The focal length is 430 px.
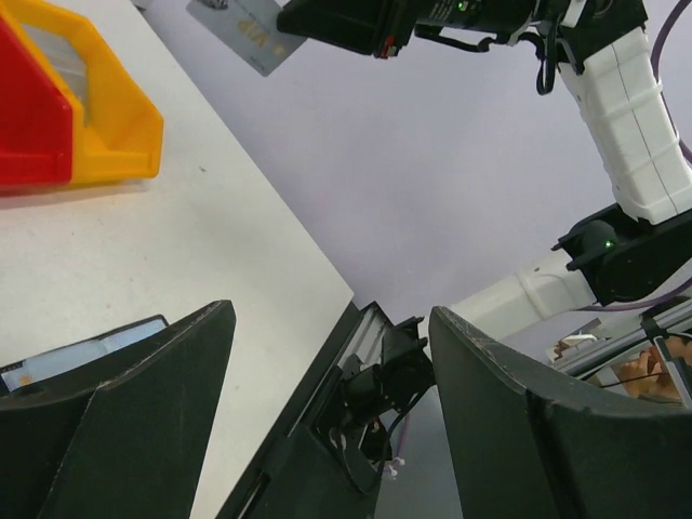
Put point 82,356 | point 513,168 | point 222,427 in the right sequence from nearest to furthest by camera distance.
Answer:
1. point 82,356
2. point 222,427
3. point 513,168

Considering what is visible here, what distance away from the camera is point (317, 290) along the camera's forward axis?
2.344 ft

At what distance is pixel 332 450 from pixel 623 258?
0.37 metres

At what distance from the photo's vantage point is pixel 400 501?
55.9 centimetres

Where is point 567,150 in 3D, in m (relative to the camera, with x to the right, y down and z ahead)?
(0.374, -0.190, 0.706)

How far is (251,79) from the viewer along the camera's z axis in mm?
805

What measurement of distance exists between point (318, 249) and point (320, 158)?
0.17 m

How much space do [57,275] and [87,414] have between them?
0.34 m

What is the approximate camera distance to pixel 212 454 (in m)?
0.37

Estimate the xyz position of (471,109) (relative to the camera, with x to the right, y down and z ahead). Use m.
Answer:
(0.220, -0.266, 0.727)

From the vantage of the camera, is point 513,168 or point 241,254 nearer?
point 241,254

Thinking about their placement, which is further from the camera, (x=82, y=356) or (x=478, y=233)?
(x=478, y=233)

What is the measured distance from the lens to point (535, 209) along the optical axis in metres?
0.74

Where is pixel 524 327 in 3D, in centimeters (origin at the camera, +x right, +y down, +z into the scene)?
(20.2, 7.0, 47.2)

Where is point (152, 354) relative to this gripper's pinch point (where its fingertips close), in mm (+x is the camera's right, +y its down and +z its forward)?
(-38, 3, -54)

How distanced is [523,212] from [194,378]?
73.8cm

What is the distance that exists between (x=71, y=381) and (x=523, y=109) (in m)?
0.77

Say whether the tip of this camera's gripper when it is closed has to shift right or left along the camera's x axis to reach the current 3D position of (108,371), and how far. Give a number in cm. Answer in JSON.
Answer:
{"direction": "left", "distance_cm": 4.2}

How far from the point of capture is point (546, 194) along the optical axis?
2.396ft

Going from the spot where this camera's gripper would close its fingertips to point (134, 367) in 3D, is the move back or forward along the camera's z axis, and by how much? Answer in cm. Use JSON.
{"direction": "back", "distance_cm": 6.2}

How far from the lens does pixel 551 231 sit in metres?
0.74

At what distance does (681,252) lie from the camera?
15.70 inches

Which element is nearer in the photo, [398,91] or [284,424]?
[284,424]

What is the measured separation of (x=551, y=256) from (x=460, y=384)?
41.7cm

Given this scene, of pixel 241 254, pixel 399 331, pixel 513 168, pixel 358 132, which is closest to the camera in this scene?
pixel 399 331

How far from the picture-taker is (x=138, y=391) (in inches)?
3.28

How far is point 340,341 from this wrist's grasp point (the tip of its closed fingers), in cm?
54.2
